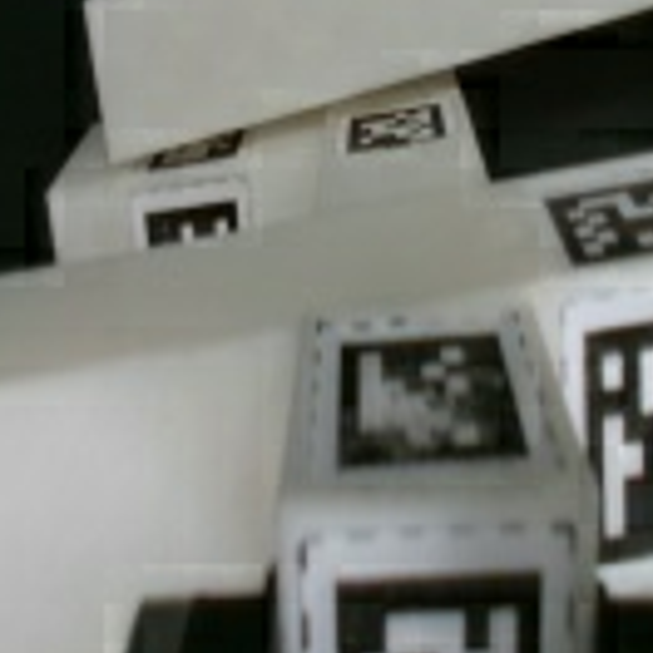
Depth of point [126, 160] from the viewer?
7.0 in
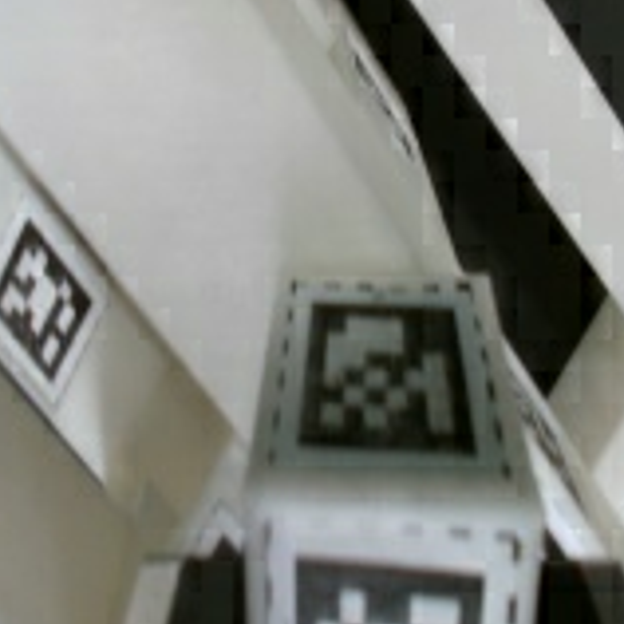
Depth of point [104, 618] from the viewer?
4.8 in
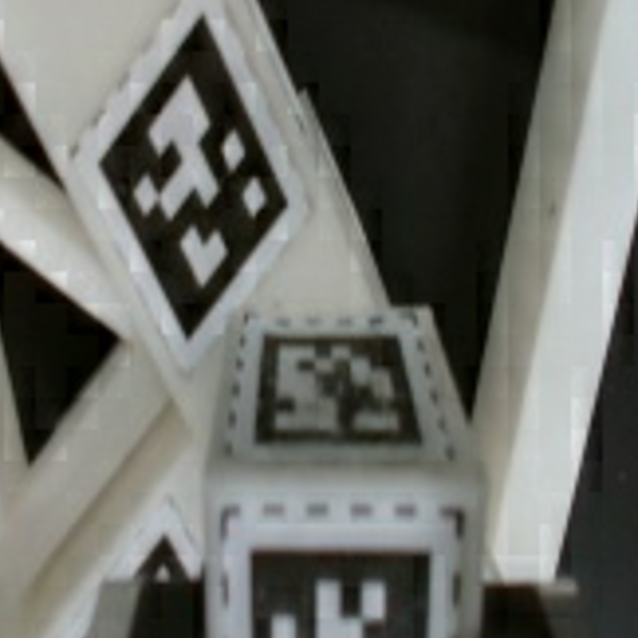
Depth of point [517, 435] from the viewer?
7.0 in
